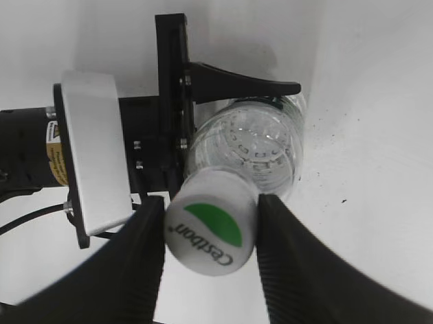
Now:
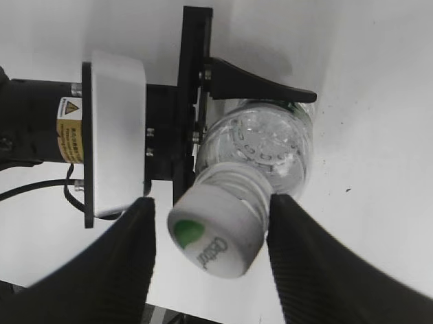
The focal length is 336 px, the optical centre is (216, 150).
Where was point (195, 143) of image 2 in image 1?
[184, 150]
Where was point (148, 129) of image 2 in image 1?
[134, 142]
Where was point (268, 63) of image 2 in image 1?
[252, 60]
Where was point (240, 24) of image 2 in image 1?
[219, 25]
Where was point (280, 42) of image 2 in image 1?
[260, 37]
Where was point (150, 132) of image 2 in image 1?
[136, 145]
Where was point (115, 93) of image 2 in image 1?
[89, 110]
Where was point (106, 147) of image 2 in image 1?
[87, 165]
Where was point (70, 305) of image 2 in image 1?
on the gripper
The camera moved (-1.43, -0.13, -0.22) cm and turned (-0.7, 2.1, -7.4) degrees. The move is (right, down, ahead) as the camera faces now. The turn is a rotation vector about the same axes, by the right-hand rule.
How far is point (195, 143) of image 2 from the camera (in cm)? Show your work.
In image 1: (184, 150)
Lens distortion: small
Corrected for the turn = (184, 150) rotated by (0.7, -2.1, 7.4) degrees = (172, 141)
Parallax in x = 172 - 195 = -23 px
Pixels from centre = 172 - 216 = -44 px
Depth = (focal length * move right - pixels from centre * move ahead) / parallax = (336 * (-1.43) - (-44) * (-0.22)) / (-23) = (-480.48 - 9.68) / (-23) = -490.16 / (-23) = 21.3 cm
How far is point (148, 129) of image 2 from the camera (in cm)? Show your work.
In image 1: (134, 142)
Lens distortion: small
Corrected for the turn = (134, 142) rotated by (0.7, -2.1, 7.4) degrees = (123, 126)
Parallax in x = 123 - 148 = -25 px
Pixels from centre = 123 - 216 = -93 px
Depth = (focal length * move right - pixels from centre * move ahead) / parallax = (336 * (-1.43) - (-93) * (-0.22)) / (-25) = (-480.48 - 20.46) / (-25) = -500.94 / (-25) = 20.0 cm
